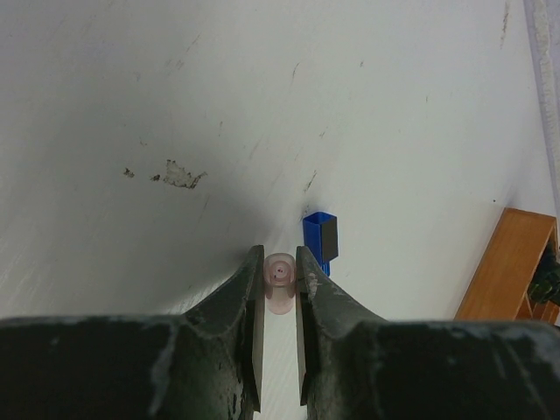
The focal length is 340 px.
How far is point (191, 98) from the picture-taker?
0.113 metres

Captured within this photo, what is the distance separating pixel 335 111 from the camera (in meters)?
0.161

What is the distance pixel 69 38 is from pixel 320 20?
9.6cm

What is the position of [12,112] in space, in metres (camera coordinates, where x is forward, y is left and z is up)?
(0.084, 0.068, 0.024)

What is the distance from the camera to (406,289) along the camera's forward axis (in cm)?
26.1

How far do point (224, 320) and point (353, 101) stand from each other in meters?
0.131

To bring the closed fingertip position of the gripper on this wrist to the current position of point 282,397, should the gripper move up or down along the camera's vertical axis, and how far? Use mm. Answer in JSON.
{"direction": "down", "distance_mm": 85}

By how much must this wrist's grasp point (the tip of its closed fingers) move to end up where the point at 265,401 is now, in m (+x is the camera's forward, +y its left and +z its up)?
(0.030, 0.008, -0.082)

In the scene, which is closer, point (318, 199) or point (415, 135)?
point (318, 199)

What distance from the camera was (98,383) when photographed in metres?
0.030

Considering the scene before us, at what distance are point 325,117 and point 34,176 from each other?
11.4 centimetres

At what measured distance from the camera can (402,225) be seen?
23.3cm

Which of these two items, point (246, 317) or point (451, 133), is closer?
point (246, 317)

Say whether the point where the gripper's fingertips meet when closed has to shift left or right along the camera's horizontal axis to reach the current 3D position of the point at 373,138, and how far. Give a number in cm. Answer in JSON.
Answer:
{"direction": "right", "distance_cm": 5.0}

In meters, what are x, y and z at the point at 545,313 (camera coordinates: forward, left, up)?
(0.413, -0.318, -0.128)

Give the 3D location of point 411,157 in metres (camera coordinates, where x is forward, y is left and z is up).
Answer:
(0.218, -0.081, 0.033)

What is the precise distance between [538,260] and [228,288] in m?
0.369

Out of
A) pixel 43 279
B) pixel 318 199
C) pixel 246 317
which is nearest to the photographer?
pixel 246 317

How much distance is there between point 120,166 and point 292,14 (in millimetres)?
87

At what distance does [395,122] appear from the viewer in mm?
197

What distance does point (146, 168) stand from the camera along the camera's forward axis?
4.29 inches

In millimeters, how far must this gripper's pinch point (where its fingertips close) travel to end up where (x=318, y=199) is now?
35

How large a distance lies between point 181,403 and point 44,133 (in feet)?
0.277

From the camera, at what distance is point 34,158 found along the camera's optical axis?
0.292ft

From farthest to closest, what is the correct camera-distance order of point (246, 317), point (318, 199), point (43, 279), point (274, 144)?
point (318, 199) > point (274, 144) > point (43, 279) > point (246, 317)

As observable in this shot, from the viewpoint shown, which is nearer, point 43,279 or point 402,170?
point 43,279

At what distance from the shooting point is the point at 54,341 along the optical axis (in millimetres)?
33
